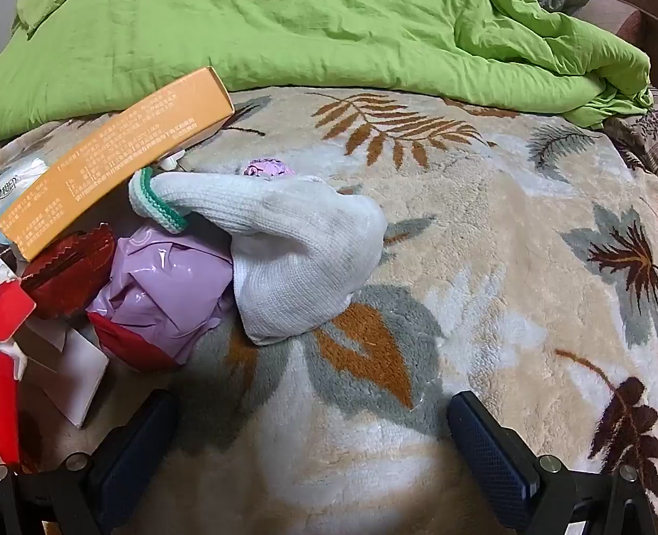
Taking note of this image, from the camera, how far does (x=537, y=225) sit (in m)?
0.168

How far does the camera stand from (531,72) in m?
0.317

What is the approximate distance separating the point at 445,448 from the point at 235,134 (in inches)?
9.39

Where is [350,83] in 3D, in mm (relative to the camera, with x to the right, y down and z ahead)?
(25, -194, 303)

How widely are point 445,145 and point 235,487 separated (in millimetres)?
221

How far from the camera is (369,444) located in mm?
91

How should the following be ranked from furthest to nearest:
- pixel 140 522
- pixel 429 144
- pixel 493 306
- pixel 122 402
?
pixel 429 144 → pixel 493 306 → pixel 122 402 → pixel 140 522

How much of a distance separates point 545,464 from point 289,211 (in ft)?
0.333

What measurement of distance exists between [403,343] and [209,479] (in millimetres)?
83

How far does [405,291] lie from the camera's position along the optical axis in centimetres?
13.2

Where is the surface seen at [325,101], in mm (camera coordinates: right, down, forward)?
(-2, -154, 274)

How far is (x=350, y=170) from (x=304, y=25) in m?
0.267

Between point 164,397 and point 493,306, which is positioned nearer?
point 164,397

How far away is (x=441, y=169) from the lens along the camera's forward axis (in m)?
0.187

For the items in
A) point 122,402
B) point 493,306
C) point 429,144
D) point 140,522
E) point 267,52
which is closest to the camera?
point 140,522

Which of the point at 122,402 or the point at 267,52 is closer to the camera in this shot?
the point at 122,402

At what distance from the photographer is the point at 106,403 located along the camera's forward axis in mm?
94

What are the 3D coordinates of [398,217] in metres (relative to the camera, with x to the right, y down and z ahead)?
(0.035, -0.026, 0.163)

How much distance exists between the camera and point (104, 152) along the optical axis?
91 mm

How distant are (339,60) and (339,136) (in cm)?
14.1

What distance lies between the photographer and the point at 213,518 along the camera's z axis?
72 mm

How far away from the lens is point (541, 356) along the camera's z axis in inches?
4.34

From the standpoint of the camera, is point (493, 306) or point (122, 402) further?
point (493, 306)
